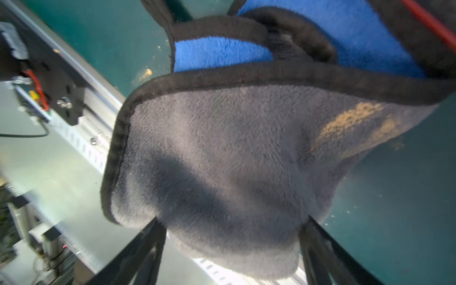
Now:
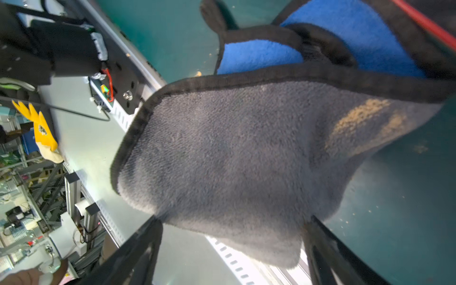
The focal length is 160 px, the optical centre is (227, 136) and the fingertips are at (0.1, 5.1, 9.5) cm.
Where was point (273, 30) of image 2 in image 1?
[230, 23]
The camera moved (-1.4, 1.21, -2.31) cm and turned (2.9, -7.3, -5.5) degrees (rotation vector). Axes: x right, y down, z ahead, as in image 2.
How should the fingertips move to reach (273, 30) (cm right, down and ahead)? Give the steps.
Match in image 1: (230, 23)
Lens distortion: small
Without the rotation = (230, 23) rotated by (-2.9, 7.3, 5.5) degrees = (260, 35)
Shift in x = 260 − 273 = -13 px
Pixels from centre = 260 − 227 = 33 px
Depth = (focal length × move right − pixels from centre × move ahead) ÷ shift = (160 × (-1.4) − 33 × (-2.31)) ÷ (-13) = (-224 − (-76.23)) ÷ (-13) = -147.77 ÷ (-13) = 11.4 cm
Right of the camera ≈ 3.3 cm
Down from the camera ≈ -7.0 cm
Offset = (right, down, depth) − fingertips = (3.3, -7.0, 11.4) − (0.1, 5.1, 9.5) = (3.2, -12.1, 1.9) cm
Would the fingertips close on that exact spot? no
